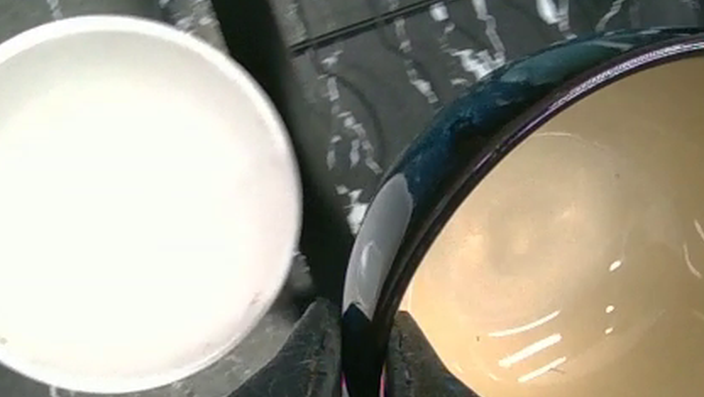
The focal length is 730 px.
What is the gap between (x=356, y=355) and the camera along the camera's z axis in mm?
123

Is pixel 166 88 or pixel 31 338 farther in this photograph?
pixel 166 88

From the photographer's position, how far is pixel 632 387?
172 millimetres

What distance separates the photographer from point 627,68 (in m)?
0.116

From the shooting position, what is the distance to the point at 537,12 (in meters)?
0.385

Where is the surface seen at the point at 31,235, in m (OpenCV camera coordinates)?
(-0.096, 0.011, 0.221)

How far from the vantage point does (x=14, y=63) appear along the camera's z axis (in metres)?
0.215

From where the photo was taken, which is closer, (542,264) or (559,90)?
(559,90)

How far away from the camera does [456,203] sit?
0.115 metres

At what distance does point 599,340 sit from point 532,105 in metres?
0.082

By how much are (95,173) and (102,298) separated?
0.129ft

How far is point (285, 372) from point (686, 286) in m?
0.110

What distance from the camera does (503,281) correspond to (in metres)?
0.164

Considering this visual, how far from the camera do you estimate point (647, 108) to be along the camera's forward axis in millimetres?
145

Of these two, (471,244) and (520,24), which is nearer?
(471,244)

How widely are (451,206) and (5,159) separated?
156mm

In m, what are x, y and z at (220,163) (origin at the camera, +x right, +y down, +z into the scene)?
(-0.043, -0.012, 0.246)

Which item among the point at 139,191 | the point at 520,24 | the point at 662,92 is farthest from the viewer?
the point at 520,24

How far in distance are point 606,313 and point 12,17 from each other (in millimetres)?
225

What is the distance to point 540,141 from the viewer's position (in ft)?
0.501

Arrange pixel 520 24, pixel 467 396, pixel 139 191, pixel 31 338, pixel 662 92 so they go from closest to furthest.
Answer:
pixel 467 396 → pixel 662 92 → pixel 31 338 → pixel 139 191 → pixel 520 24

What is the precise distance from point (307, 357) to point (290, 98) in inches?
5.80

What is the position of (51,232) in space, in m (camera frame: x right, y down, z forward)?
(-0.091, 0.010, 0.224)
